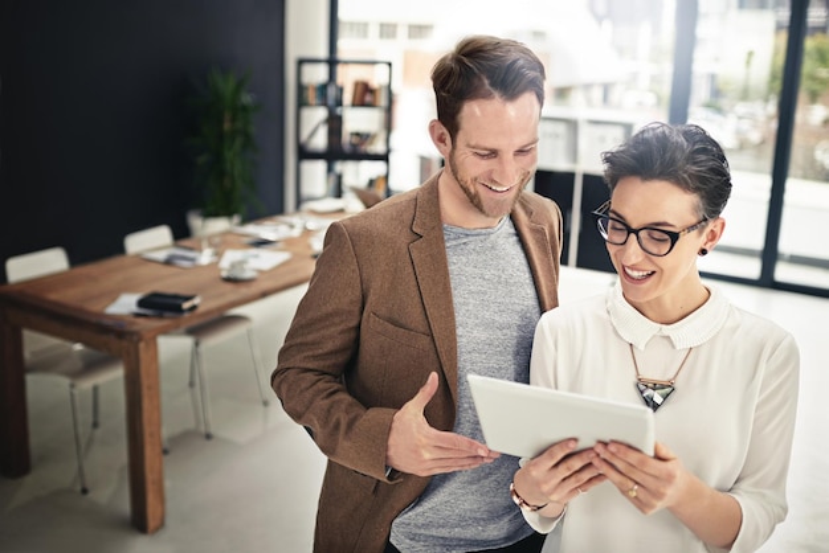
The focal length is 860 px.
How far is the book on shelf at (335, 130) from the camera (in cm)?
787.9
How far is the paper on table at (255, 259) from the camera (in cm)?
467.2
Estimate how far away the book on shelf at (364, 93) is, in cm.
792.2
